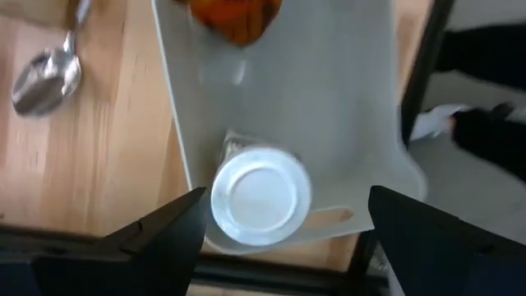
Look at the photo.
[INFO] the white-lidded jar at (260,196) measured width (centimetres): 3.9
